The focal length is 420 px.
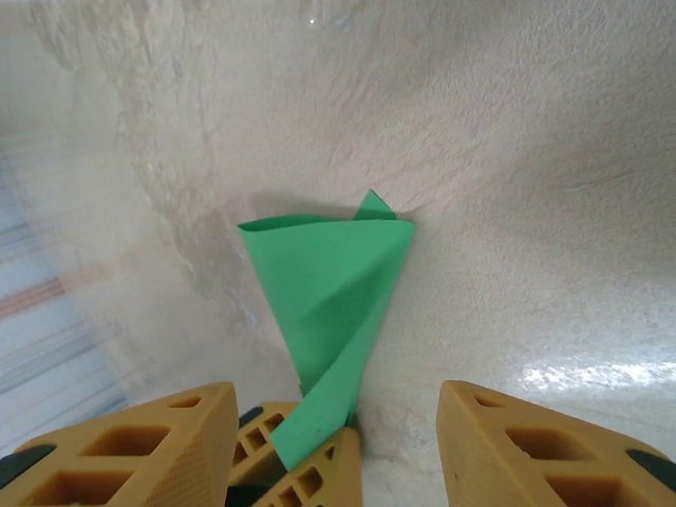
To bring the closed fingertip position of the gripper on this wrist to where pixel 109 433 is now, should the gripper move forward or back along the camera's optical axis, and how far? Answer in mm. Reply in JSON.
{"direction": "back", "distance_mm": 24}

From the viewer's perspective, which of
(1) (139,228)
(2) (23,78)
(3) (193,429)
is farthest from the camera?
(2) (23,78)

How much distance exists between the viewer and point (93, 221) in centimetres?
40.1

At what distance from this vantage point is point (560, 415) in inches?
2.90

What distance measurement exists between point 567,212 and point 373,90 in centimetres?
6.8

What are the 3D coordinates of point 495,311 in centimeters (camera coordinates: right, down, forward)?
(5.2, 1.9, 13.3)

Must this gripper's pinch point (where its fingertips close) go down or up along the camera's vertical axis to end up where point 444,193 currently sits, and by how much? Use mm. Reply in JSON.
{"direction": "up", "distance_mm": 52}

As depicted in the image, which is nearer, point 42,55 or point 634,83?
point 634,83

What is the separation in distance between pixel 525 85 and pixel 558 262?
0.157 ft

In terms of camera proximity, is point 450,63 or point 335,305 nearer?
point 450,63

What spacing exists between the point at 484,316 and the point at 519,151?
0.181 feet

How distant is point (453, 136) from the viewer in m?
0.120

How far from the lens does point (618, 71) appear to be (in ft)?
0.292

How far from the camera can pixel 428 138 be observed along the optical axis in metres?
0.126

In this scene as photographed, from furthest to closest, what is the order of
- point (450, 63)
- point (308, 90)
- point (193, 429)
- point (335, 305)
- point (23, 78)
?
point (23, 78) → point (335, 305) → point (308, 90) → point (450, 63) → point (193, 429)

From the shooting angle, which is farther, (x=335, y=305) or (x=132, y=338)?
(x=132, y=338)

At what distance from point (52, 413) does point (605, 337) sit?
772 millimetres

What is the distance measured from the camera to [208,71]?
0.187 meters

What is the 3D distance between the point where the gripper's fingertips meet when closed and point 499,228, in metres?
0.068

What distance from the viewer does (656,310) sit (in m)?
0.102

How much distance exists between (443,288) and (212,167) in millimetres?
136

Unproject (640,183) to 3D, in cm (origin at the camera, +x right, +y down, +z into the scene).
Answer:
(7.0, -1.5, 9.4)

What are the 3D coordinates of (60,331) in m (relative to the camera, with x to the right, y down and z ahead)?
(-0.447, 0.130, 0.671)

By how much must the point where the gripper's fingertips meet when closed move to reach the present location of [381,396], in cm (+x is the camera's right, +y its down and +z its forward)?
(2.1, 3.4, 9.9)

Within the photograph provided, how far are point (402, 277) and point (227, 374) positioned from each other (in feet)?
0.690

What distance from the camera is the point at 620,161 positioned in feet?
0.312

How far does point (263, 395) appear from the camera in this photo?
28.5 cm
